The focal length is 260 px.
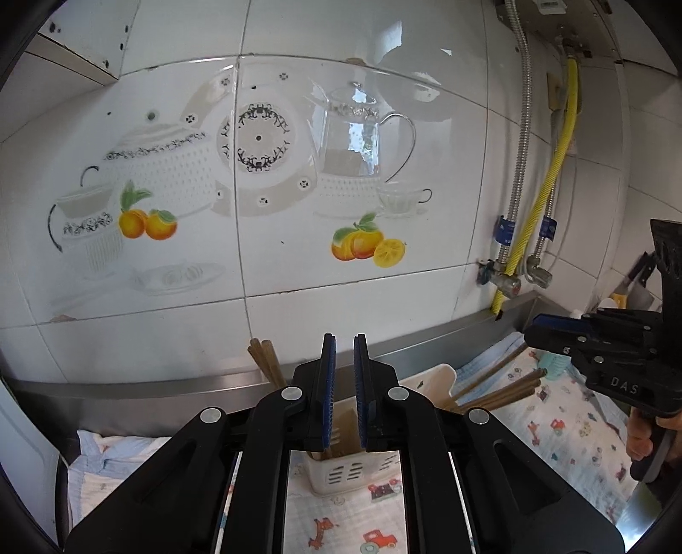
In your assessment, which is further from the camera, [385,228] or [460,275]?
[460,275]

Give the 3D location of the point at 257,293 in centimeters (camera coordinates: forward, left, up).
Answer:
(27.6, 9.4, -1.9)

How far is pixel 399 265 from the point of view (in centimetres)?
33.6

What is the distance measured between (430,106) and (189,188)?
28.0 centimetres

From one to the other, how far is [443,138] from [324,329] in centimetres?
29.0

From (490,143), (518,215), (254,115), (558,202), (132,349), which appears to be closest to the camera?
(254,115)

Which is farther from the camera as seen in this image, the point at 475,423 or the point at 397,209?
the point at 397,209

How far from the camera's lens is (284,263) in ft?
0.898

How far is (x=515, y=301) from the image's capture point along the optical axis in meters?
0.503

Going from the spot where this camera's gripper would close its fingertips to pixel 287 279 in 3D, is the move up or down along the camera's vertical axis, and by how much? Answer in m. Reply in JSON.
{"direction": "up", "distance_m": 0.031}

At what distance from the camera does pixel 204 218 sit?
0.723 ft

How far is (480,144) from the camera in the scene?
0.307m

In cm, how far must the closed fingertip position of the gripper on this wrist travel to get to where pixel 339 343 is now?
23.2

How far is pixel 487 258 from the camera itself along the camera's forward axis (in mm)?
410

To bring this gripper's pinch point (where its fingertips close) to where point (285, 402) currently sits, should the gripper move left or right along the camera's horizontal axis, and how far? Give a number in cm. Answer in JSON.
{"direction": "left", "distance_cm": 1.8}

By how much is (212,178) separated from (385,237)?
203 millimetres

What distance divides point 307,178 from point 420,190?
14.2 centimetres

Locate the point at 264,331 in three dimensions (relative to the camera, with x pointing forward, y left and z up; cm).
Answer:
(29.9, 9.5, -6.7)

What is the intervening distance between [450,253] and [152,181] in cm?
38.5

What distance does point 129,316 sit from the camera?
0.220m

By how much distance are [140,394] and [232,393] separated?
0.134 meters

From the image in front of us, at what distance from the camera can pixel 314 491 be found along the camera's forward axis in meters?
0.254

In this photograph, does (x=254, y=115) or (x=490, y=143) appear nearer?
(x=254, y=115)

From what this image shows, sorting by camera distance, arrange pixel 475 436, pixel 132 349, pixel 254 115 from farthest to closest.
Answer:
pixel 132 349
pixel 254 115
pixel 475 436

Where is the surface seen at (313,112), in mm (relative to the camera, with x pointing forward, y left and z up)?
(217, 29, 157)

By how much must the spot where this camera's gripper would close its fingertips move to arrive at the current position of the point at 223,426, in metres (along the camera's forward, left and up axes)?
(-0.068, 0.036, -0.010)

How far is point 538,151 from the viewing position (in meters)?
0.362
